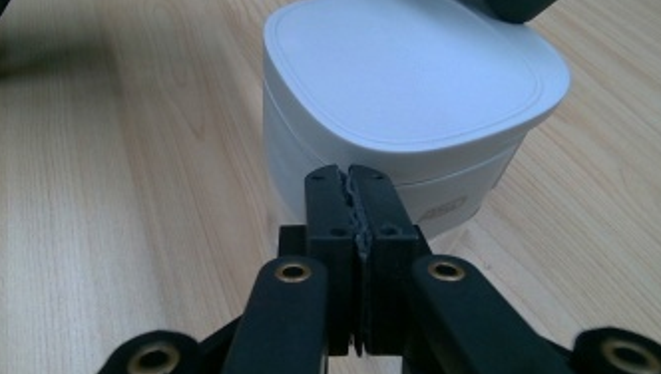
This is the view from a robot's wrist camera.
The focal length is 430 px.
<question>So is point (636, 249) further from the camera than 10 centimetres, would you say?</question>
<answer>yep</answer>
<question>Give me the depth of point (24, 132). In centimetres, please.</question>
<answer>Roughly 24.1 centimetres from the viewpoint.</answer>
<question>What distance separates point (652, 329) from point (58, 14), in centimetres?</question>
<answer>41.9 centimetres</answer>
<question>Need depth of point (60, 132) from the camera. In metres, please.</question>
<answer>That's 0.244 metres.</answer>
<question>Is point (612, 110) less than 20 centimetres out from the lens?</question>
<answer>nope</answer>
